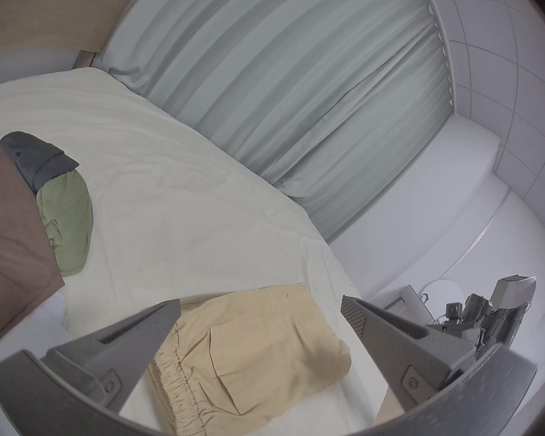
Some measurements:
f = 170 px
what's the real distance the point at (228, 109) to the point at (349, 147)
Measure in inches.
42 inches
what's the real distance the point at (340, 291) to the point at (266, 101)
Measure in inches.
46 inches
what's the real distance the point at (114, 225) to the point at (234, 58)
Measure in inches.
41 inches
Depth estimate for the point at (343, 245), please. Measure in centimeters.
The depth is 214 centimeters.
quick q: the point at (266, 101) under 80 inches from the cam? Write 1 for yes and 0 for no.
1
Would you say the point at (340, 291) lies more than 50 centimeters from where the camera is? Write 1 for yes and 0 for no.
1
